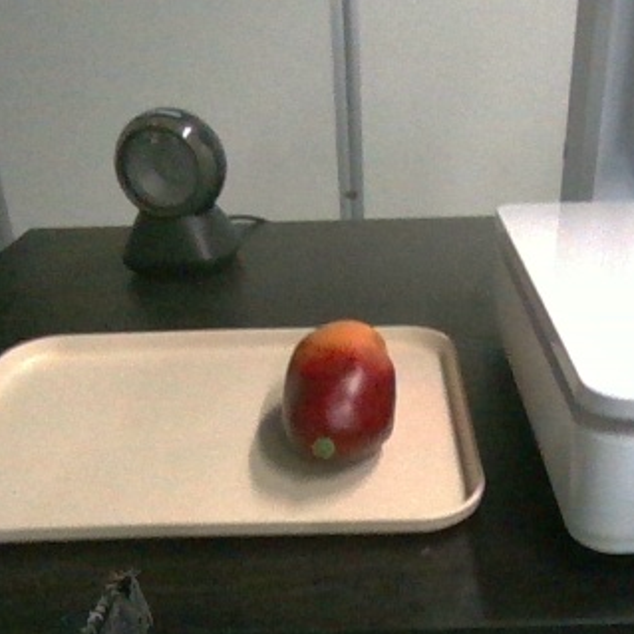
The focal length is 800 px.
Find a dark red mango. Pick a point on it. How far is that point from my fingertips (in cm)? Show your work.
Where the fingertips would meet: pixel (467, 610), depth ≈ 10.0 cm
Dark red mango: pixel (340, 396), depth ≈ 40.0 cm
Forward = object depth − fingertip depth = 40.0 − 10.0 = 30.0 cm
Right of the fingertips ≈ -3.7 cm
Down from the fingertips ≈ -3.9 cm
Distance = √(forward² + right² + down²) = √(30.0² + (-3.7)² + (-3.9)²) = 30.5 cm
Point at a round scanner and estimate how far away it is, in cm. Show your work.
Location: (175, 189)
Edge pixels: (168, 109), (184, 271)
Size in the image = √((184 − 168)² + (271 − 109)²) = 163 px
Real size ≈ 13.2 cm
Depth = focal length × real size / size in the image = 800 × 13.2 / 163 = 64.8 cm
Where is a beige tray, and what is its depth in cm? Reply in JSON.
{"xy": [82, 432], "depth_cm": 46.4}
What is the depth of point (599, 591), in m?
0.344
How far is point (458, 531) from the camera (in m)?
0.382
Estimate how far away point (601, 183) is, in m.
0.619
